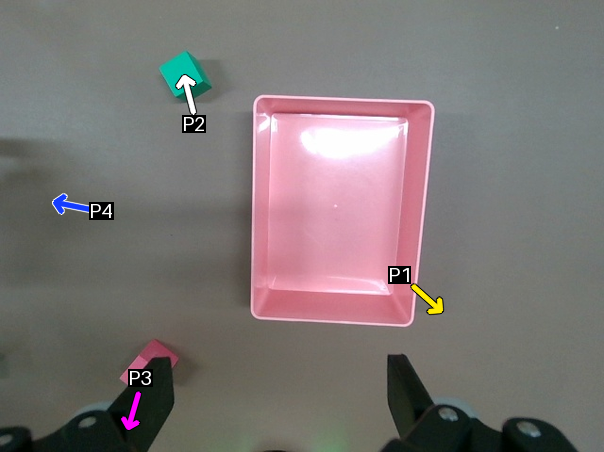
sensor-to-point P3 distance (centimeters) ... 11.4
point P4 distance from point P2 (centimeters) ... 32.8
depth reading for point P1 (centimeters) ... 63.3
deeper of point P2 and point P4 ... point P4
